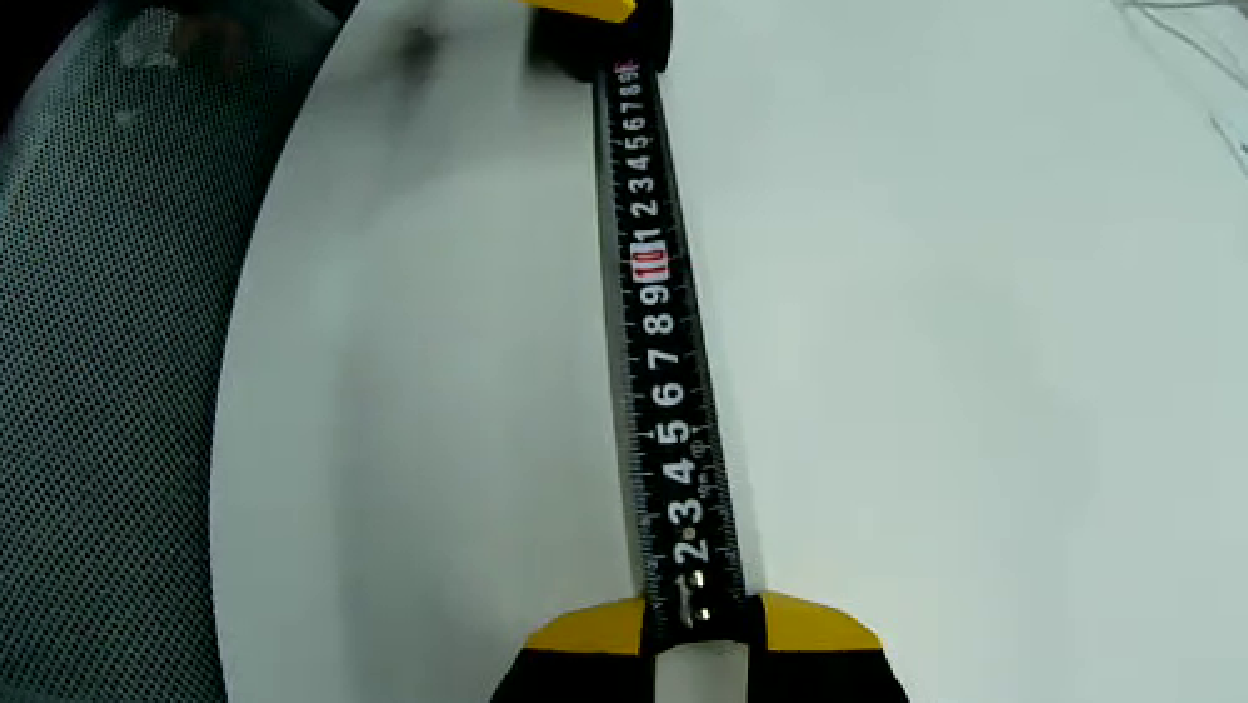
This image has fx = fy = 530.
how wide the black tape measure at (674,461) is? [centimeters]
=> Approximately 2.2 centimeters
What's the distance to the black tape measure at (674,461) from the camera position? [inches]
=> Approximately 4.8 inches
